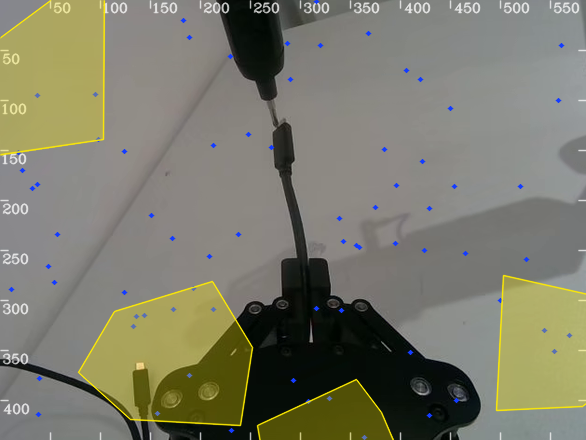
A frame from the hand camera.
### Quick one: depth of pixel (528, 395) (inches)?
8.4in

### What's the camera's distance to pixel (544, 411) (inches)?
8.1in

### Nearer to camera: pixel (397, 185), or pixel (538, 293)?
pixel (538, 293)

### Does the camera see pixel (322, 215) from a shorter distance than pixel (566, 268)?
no

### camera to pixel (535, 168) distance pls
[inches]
12.4in

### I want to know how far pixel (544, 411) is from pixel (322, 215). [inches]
8.8in

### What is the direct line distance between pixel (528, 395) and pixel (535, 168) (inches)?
7.6in

